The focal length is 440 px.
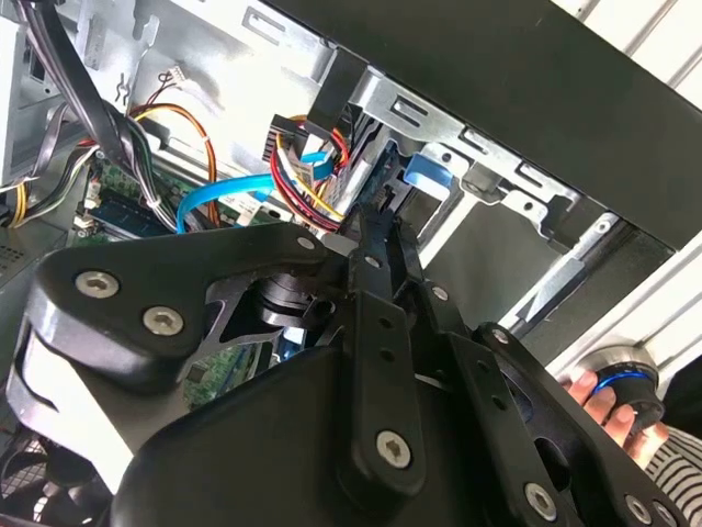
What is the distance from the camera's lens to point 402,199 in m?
0.163

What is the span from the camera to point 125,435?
0.060 metres

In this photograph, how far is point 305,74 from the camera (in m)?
0.126

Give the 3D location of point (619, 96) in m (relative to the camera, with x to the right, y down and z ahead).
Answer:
(0.076, -0.046, 0.120)

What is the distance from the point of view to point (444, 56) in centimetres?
11.7

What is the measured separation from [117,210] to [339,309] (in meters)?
0.266

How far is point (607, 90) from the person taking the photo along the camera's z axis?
0.393 ft

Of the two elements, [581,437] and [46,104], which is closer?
[581,437]

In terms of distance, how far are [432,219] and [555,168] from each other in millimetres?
48

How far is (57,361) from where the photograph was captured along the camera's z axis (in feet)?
0.214

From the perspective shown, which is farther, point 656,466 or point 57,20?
point 656,466

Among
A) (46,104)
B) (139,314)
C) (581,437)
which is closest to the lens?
(139,314)

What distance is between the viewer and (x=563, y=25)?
11.2 cm

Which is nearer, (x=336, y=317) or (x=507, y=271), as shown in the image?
(x=336, y=317)

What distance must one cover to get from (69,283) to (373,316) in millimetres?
55

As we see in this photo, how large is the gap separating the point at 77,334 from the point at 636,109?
0.146 meters

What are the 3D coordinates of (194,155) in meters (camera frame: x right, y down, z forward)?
(-0.111, -0.076, 0.311)

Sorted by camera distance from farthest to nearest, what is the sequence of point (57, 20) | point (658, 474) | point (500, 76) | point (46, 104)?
point (658, 474) → point (46, 104) → point (57, 20) → point (500, 76)

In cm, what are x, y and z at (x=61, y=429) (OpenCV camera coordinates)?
(-4.7, 2.7, 7.0)

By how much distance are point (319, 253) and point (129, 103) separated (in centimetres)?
19.3

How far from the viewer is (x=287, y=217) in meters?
0.331

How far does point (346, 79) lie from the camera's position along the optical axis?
0.126 metres

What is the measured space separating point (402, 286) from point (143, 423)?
8.6 cm
